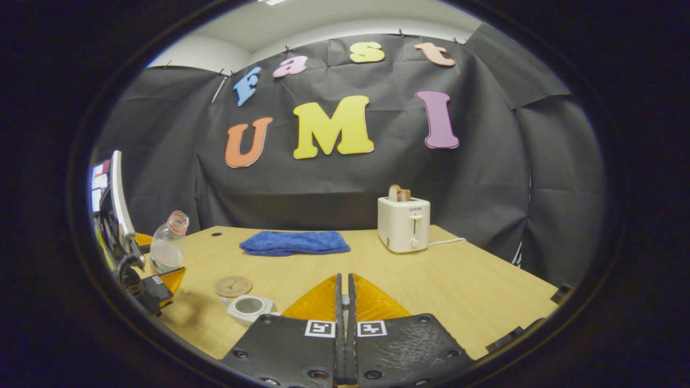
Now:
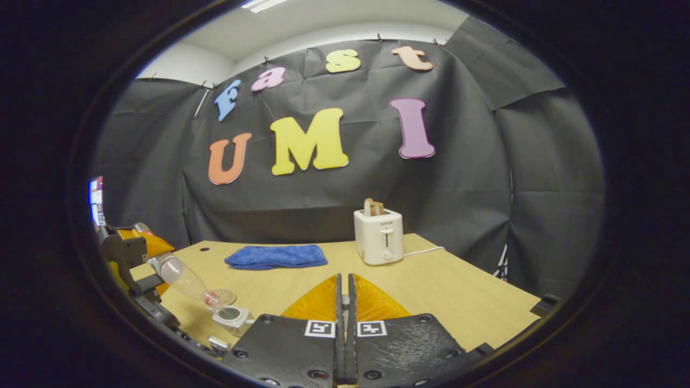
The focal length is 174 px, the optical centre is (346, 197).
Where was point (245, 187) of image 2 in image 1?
[263, 170]
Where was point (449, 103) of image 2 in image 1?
[472, 98]
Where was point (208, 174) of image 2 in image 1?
[225, 158]
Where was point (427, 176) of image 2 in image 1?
[450, 168]
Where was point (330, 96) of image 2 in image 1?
[355, 84]
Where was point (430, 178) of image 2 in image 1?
[453, 170]
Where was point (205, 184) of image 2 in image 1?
[221, 167]
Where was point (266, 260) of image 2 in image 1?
[285, 245]
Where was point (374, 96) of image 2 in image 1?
[400, 86]
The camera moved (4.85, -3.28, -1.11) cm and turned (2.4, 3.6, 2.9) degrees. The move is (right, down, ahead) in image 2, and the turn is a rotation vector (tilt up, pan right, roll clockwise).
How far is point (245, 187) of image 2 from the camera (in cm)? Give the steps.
Match in image 1: (263, 170)
Lens distortion: too large to triangulate
Estimated depth ≈ 73.9 cm
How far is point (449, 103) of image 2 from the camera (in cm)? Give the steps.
Match in image 1: (472, 98)
Lens distortion: too large to triangulate
Estimated depth ≈ 55.3 cm
